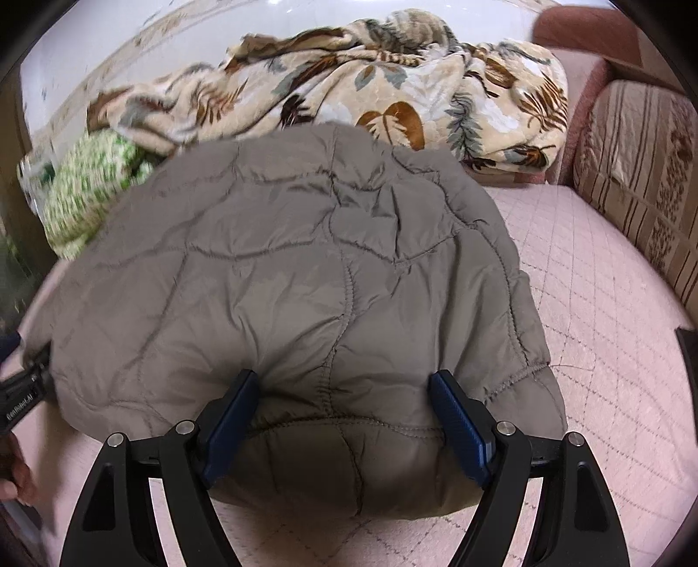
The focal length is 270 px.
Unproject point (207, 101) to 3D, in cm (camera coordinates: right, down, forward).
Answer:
(-24.3, -35.5, 33.5)

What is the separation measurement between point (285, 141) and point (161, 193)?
0.130m

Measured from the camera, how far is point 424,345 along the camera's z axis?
12.0 cm

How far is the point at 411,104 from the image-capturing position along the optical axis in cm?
31.6

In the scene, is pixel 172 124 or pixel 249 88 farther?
pixel 249 88

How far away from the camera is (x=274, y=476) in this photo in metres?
0.093

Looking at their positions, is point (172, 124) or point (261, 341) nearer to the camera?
point (261, 341)

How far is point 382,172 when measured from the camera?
21.0 centimetres

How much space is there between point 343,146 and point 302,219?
0.325ft

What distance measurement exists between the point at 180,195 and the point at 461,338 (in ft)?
0.786

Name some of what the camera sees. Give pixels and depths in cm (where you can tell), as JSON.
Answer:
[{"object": "leaf-print blanket", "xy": [371, 87], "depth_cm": 32.5}, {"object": "striped sofa cushion", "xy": [641, 175]}]

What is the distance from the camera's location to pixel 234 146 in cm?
22.3

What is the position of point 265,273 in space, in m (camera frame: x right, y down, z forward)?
(-0.044, -0.015, 0.144)

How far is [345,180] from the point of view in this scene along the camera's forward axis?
20.3 centimetres

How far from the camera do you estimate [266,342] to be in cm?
12.2

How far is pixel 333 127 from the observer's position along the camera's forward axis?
22.5cm

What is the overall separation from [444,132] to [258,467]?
42.2cm

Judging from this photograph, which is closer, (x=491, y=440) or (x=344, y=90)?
(x=491, y=440)
